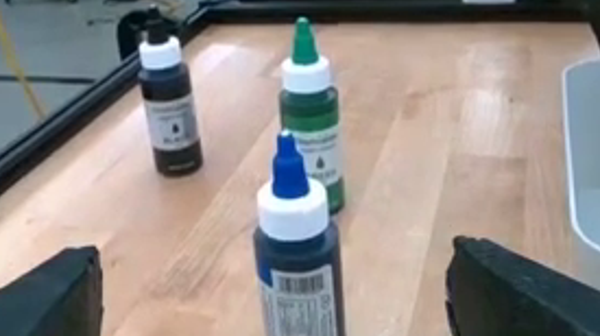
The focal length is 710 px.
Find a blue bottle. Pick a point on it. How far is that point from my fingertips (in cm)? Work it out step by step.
Where the fingertips would meet: at (270, 260), depth ~ 11.0 cm
Blue bottle: at (297, 234), depth ~ 27.3 cm
Forward = object depth - fingertip depth = 27.3 - 11.0 = 16.3 cm
Right of the fingertips ~ 2.6 cm
Down from the fingertips ~ 1.9 cm
Distance = sqrt(forward**2 + right**2 + down**2) = sqrt(16.3**2 + 2.6**2 + 1.9**2) = 16.6 cm
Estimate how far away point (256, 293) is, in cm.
37.7
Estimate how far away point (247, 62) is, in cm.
69.7
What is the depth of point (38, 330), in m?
0.077
